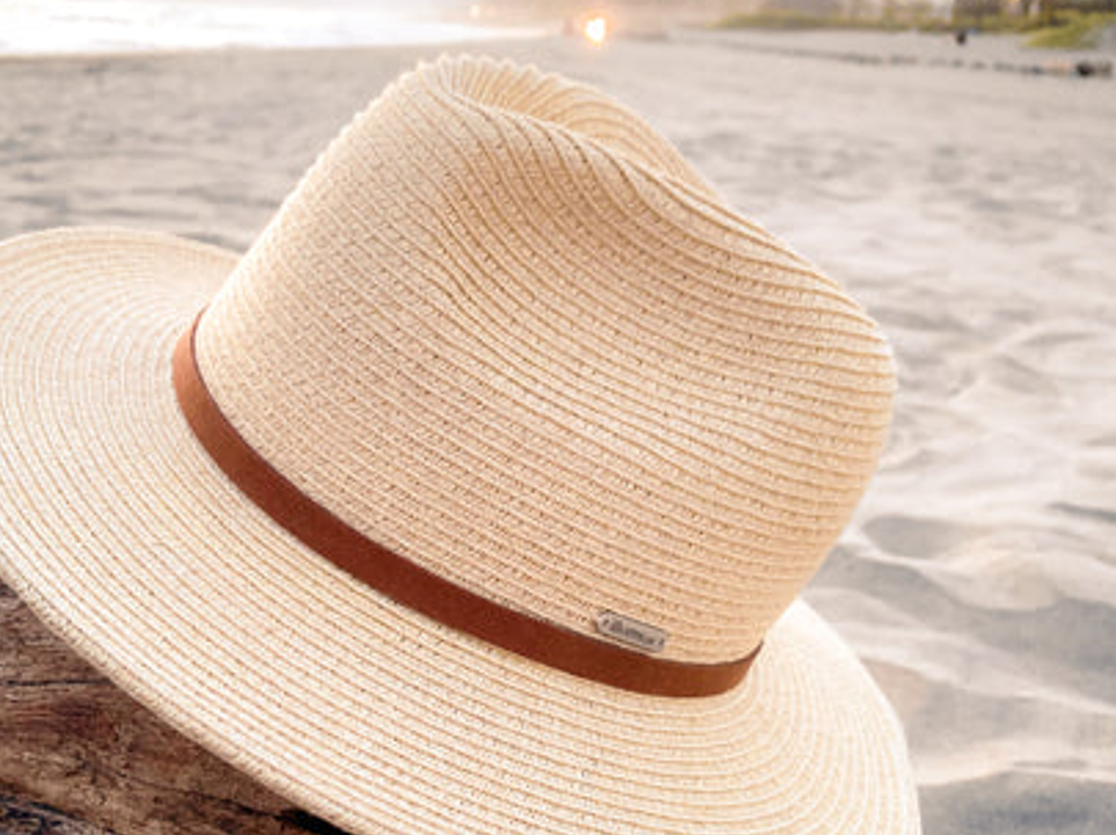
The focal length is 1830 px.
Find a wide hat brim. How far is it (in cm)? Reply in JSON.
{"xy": [362, 660], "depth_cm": 52.0}
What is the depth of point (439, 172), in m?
0.55
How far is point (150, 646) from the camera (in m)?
0.50
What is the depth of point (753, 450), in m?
0.55
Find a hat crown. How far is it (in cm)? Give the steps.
Position in the image: (552, 362)
Edges: (276, 219), (844, 522)
Size in pixels = sqrt((844 - 276)^2 + (522 - 219)^2) = 644 px
Actual size ≈ 19.4 cm
Distance from the camera = focal length * actual size / size in pixels = 1830 * 19.4 / 644 = 55.1 cm
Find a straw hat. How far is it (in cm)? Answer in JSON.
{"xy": [461, 505], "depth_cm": 53.5}
